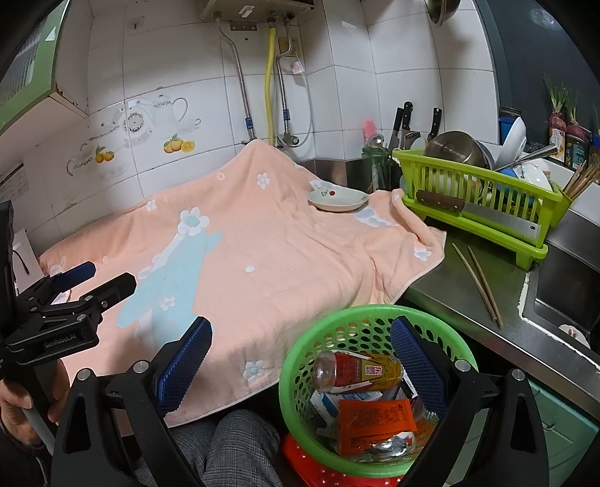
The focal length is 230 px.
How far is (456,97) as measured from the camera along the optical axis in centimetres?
48.2

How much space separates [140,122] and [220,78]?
286 millimetres

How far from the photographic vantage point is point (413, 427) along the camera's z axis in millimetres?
219

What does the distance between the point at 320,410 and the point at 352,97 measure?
0.893 m

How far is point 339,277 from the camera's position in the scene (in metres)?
0.377

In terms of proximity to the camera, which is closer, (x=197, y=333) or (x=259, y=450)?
(x=197, y=333)

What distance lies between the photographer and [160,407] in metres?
0.056

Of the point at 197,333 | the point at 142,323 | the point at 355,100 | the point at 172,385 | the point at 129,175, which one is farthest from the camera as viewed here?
the point at 355,100

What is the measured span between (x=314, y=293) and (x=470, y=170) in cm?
38.6

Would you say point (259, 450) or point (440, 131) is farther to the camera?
point (440, 131)

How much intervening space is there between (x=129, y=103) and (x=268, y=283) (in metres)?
0.663

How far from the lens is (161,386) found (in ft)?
0.203

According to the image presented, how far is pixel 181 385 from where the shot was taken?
75mm

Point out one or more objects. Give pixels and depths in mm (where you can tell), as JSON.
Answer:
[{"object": "sink", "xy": [562, 292]}, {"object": "small white dish", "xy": [336, 198], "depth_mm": 719}, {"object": "orange wrapper", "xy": [375, 418], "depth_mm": 243}, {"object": "plastic bottle", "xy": [357, 369], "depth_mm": 295}, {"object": "red stool", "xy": [307, 464]}, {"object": "green mesh basket", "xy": [349, 318]}]

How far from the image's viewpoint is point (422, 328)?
0.322 m

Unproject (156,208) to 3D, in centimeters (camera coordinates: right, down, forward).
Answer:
(-42.1, -13.7, 57.8)

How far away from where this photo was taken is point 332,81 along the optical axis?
0.615 metres

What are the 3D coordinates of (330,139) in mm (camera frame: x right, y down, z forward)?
(115, -421, 765)
